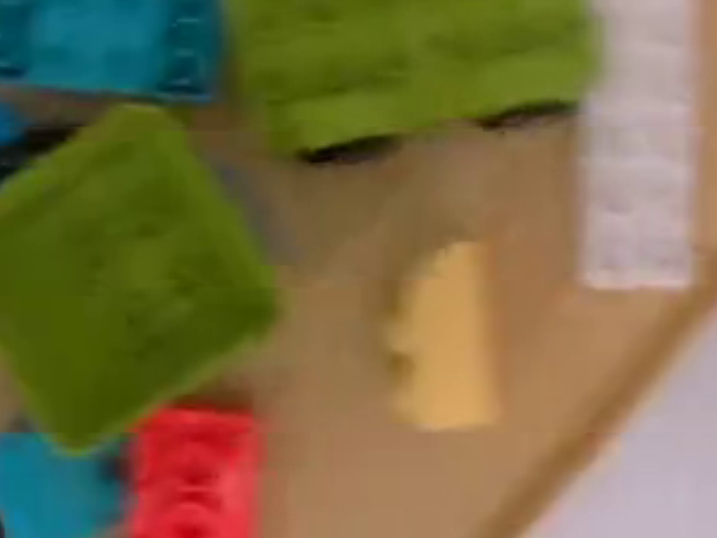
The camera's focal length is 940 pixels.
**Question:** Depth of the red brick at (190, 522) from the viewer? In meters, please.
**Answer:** Roughly 0.267 meters from the viewpoint.

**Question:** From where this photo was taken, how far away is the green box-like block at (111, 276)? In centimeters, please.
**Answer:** Looks like 24.9 centimeters.

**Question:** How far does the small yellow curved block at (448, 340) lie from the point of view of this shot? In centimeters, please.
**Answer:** I'd say 24.1 centimeters.

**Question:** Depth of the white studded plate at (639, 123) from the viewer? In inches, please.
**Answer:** The camera is 10.1 inches from the white studded plate at (639, 123).

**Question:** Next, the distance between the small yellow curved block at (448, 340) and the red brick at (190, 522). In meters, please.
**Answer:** I get 0.089 meters.

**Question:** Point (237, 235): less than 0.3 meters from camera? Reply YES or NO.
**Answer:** YES.

